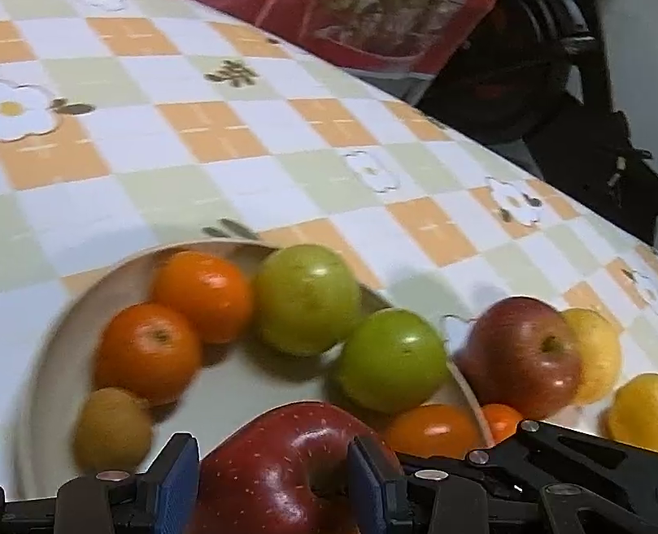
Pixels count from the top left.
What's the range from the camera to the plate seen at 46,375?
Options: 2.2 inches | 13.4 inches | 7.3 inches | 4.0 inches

7.3 inches

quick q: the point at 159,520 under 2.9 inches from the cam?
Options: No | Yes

No

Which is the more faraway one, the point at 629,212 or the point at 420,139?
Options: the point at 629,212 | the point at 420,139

the point at 629,212

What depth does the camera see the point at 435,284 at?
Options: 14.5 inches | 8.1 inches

14.5 inches

